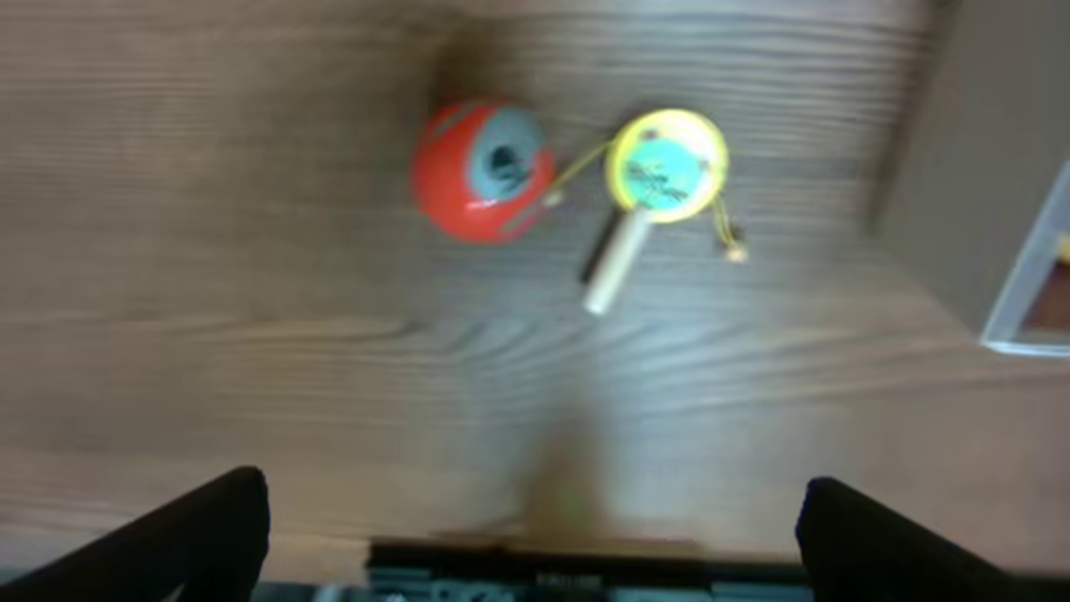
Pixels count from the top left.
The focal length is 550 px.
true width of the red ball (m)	0.05
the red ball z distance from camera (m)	0.20
